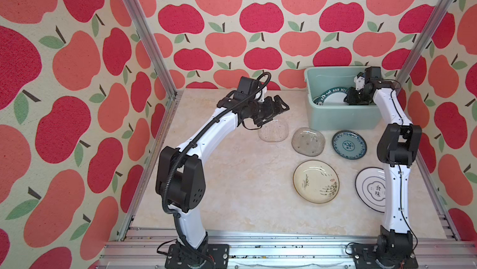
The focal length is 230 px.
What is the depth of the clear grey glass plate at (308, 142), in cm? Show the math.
Real span ≈ 15.0 cm
Edge pixels: (291, 136), (324, 148)
Span in the image = √((324 − 291)² + (148 − 136)²) = 35 px
Depth = focal length × real span / span in the image = 230 × 15.0 / 35 = 98.6 cm
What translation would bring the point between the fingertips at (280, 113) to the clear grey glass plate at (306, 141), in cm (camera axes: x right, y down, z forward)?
12.3, 12.7, 17.4
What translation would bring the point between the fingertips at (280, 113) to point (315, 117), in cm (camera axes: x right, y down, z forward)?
15.7, 1.7, 13.4
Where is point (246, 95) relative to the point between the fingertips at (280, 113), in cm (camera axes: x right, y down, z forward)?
-10.9, -5.4, -18.0
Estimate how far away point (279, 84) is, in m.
1.242
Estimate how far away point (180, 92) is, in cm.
125.8
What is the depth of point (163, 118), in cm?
119.9
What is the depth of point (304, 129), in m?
1.062
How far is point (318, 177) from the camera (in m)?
0.927
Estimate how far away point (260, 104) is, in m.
0.769
